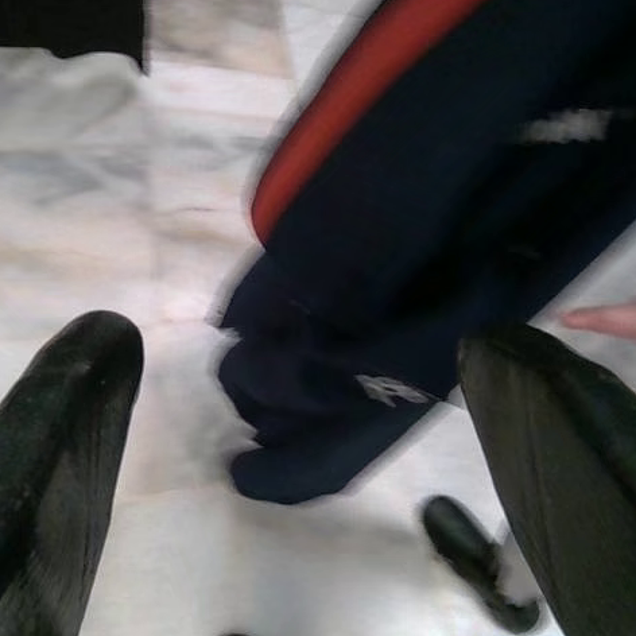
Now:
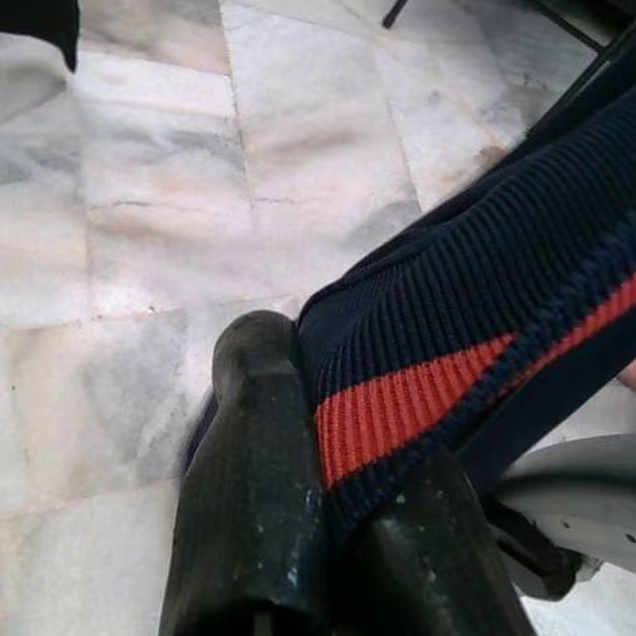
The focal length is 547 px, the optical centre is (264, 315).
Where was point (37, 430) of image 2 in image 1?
hidden
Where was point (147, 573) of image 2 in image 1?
[214, 566]
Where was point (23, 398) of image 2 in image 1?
hidden
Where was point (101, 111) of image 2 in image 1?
[168, 119]
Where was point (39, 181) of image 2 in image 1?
[111, 189]
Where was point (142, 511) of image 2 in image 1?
[208, 507]
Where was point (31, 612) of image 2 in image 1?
[108, 596]
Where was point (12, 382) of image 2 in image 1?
hidden
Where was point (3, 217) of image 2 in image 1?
[78, 225]
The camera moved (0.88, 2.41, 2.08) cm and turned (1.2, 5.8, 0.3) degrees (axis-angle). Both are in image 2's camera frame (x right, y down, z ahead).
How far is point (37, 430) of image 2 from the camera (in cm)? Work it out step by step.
Same point in image 1: hidden, so can't triangulate
Depth ≈ 70.7 cm
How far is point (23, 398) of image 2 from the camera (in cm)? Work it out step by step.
Same point in image 1: hidden, so can't triangulate
Depth ≈ 72.1 cm
